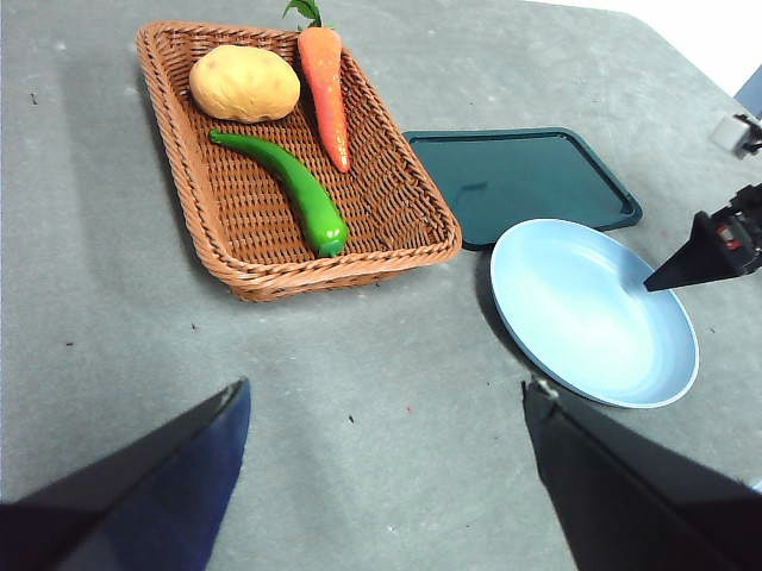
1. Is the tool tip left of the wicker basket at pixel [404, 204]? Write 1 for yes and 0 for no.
1
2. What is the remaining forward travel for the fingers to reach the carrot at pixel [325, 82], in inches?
Around 16.0in forward.
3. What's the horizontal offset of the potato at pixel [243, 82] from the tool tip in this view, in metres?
Maybe 0.122m to the left.
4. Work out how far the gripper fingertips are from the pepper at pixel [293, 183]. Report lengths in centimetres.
Estimated at 32.3cm.
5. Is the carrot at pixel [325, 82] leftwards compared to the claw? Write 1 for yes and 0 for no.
1
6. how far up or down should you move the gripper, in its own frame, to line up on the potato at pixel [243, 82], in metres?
The up/down move of the end effector in its own frame that lines it up with the potato at pixel [243, 82] is 0.073m up.
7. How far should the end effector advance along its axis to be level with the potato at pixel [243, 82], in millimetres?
Close to 368mm.
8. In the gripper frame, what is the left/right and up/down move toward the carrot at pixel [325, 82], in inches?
The gripper should go 2.3in to the left and 2.9in up.
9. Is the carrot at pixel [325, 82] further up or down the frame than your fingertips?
In the frame, the carrot at pixel [325, 82] appears further up.
